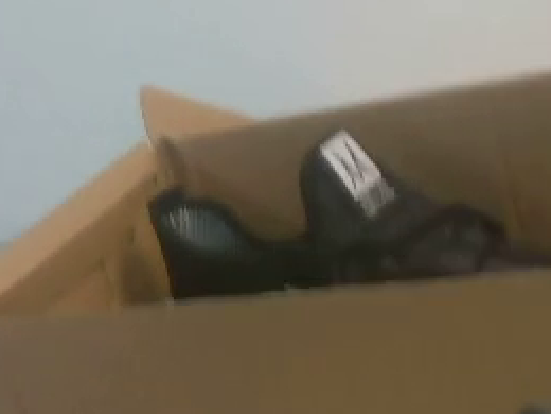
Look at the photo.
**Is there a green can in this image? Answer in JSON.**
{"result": false}

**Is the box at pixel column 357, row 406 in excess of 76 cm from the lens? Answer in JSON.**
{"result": false}

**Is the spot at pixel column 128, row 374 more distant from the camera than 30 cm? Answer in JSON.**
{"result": true}

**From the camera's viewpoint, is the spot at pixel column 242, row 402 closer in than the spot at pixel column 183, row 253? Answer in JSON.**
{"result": true}

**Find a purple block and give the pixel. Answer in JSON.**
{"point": null}

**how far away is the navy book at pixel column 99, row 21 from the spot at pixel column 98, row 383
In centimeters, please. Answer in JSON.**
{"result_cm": null}

